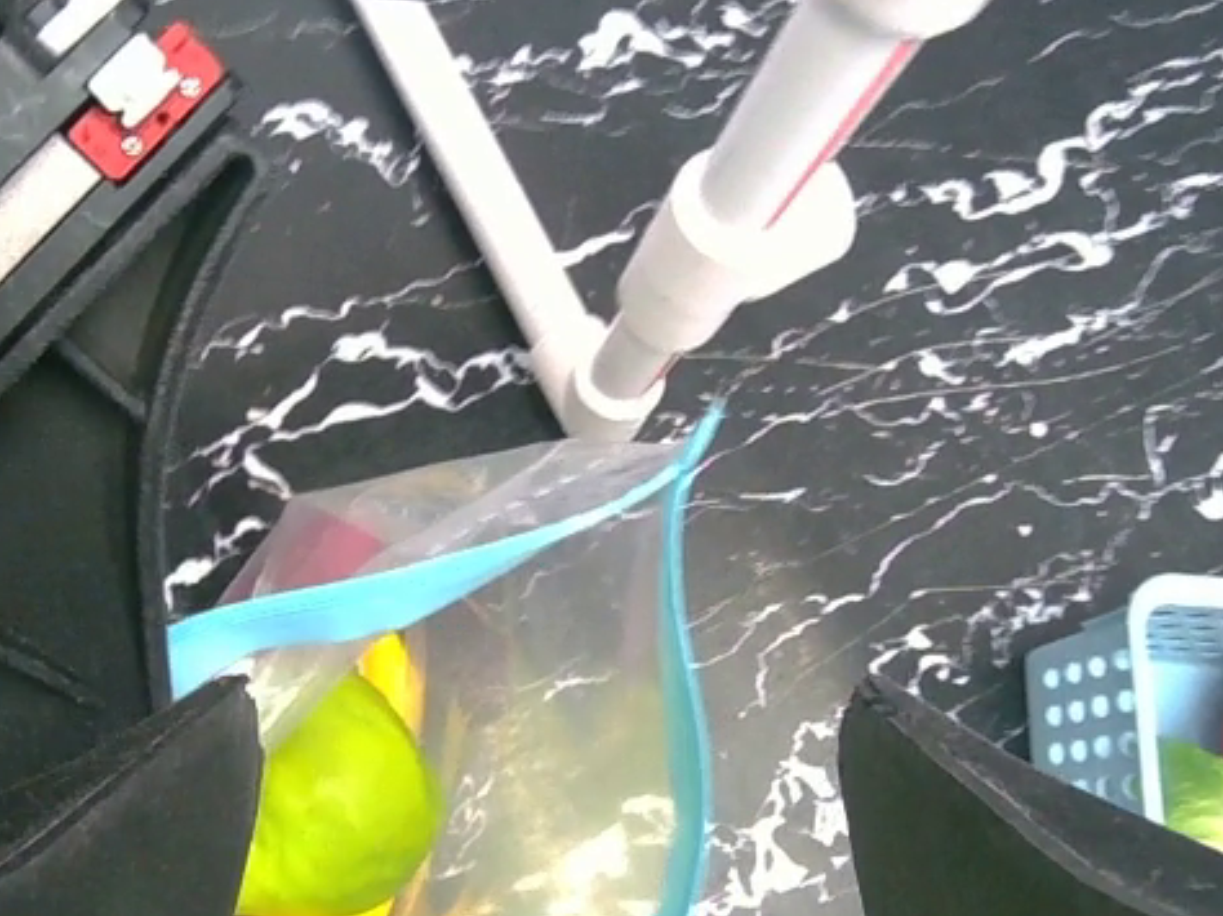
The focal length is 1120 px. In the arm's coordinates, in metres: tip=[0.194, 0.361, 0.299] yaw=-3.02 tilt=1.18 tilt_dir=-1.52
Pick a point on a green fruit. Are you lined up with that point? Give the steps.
Green fruit: at (352, 806)
Spot straight below the gripper: (444, 803)
Gap right in the picture ≈ -0.024 m
Gap up in the picture ≈ -0.002 m
Picture right, in the arm's axes = (cos(yaw), sin(yaw)) = (cos(-3.02), sin(-3.02)) = (-0.993, -0.121)
Picture up, in the arm's axes = (-sin(yaw), cos(yaw)) = (0.121, -0.993)
Move = gap right · picture right + gap up · picture up = -0.024 · (-0.993, -0.121) + (-0.002) · (0.121, -0.993) = (0.024, 0.005) m
Goal = tip + move = (0.194, 0.361) + (0.024, 0.005) = (0.218, 0.366) m
Distance to move = √(0.024² + 0.005²) = 0.025 m
Lined up (within 0.02 m)? 0.025 ≥ 0.02, so no
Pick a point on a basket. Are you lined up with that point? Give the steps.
Basket: at (1133, 685)
Spot straight below the gripper: (444, 803)
Gap right in the picture ≈ 0.240 m
Gap up in the picture ≈ 0.042 m
Picture right, in the arm's axes = (cos(yaw), sin(yaw)) = (cos(-3.02), sin(-3.02)) = (-0.993, -0.121)
Picture up, in the arm's axes = (-sin(yaw), cos(yaw)) = (0.121, -0.993)
Move = gap right · picture right + gap up · picture up = 0.240 · (-0.993, -0.121) + 0.042 · (0.121, -0.993) = (-0.233, -0.071) m
Goal = tip + move = (0.194, 0.361) + (-0.233, -0.071) = (-0.039, 0.290) m
Distance to move = √((-0.233)² + (-0.071)²) = 0.244 m
Lined up (within 0.02 m)? 0.244 ≥ 0.02, so no
